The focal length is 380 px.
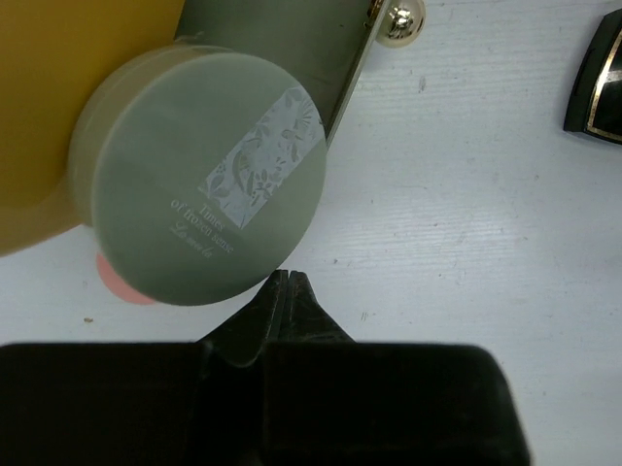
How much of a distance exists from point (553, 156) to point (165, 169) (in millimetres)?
225

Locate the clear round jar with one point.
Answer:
(199, 175)

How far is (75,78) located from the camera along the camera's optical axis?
0.099 m

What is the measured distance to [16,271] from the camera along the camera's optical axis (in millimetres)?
270

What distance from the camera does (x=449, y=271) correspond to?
0.819ft

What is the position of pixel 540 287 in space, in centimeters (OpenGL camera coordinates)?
(15.6, -3.4, -24.9)

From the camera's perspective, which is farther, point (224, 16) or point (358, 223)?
point (358, 223)

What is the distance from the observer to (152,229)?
0.103 m

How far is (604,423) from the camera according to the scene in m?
0.277

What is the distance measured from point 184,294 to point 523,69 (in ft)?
0.711

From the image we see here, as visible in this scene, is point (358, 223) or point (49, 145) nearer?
point (49, 145)

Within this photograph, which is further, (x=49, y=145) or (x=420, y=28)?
(x=420, y=28)

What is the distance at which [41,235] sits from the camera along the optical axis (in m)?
0.112

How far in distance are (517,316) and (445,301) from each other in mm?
50

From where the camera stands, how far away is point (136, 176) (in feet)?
0.314

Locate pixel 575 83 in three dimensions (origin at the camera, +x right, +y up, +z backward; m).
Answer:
(0.151, 0.086, -0.210)

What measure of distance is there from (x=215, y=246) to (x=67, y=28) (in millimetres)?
67

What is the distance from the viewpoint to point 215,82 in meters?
0.098
